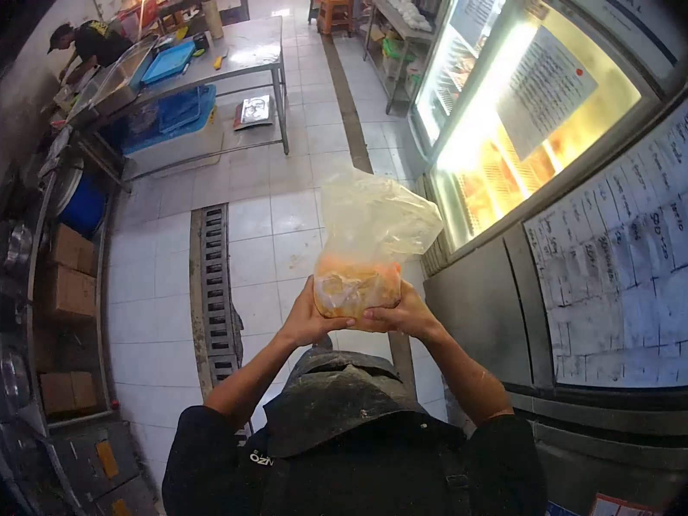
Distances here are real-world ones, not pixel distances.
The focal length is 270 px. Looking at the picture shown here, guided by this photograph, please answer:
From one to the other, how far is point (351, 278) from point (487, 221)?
87.5cm

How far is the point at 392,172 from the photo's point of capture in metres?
1.74

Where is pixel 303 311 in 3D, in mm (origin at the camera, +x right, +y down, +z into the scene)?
(-64, 84, 408)

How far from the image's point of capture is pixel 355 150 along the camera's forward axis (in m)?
1.80

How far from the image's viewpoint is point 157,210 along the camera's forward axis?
1.49 m

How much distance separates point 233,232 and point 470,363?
1504 millimetres

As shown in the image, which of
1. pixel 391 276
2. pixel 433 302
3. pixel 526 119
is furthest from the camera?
pixel 433 302

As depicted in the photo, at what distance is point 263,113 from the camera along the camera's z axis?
1711 mm

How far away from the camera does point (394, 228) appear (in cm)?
37.5

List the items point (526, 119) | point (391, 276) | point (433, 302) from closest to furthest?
1. point (391, 276)
2. point (526, 119)
3. point (433, 302)

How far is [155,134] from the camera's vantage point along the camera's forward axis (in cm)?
124.0

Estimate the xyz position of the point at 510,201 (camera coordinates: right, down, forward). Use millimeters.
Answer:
(696, -240, 928)

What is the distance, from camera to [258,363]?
0.39 m

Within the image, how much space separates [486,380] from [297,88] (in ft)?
7.95

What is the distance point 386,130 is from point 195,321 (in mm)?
1886

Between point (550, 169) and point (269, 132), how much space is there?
181.7 cm

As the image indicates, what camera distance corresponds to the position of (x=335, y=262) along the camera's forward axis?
38.6 centimetres

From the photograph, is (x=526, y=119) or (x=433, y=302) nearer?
(x=526, y=119)

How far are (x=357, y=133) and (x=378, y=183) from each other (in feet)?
5.60

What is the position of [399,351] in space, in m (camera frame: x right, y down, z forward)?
(0.301, 0.501, 1.341)

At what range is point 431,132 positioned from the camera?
144.3 cm
